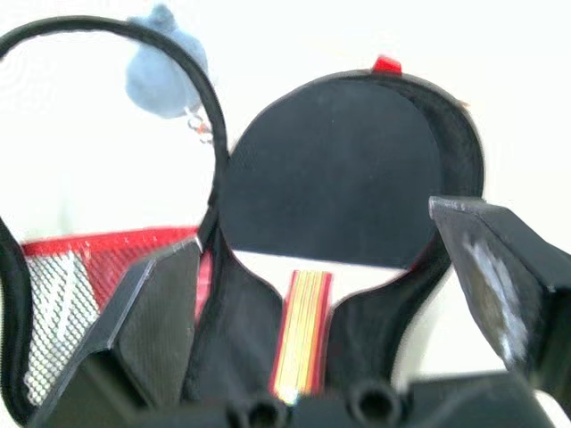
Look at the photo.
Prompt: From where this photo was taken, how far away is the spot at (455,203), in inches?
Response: 3.5 in.

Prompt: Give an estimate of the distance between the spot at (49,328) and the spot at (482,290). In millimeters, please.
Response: 264 mm.

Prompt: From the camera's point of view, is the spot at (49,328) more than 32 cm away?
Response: No.

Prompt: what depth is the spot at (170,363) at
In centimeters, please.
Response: 7.4 cm.

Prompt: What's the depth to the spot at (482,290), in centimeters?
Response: 7.7 cm.

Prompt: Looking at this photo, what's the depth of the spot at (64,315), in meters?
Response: 0.238 m.

